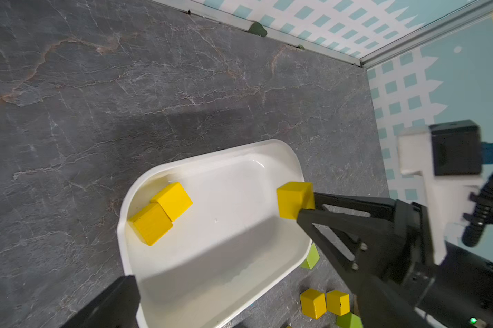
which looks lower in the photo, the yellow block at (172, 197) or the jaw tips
The jaw tips.
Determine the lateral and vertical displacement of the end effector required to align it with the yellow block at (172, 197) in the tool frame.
Left: 80 millimeters, then down: 61 millimeters.
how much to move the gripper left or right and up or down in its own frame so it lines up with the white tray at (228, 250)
Left: 24 millimeters, then down: 161 millimeters.
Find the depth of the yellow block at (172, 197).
253 millimeters.
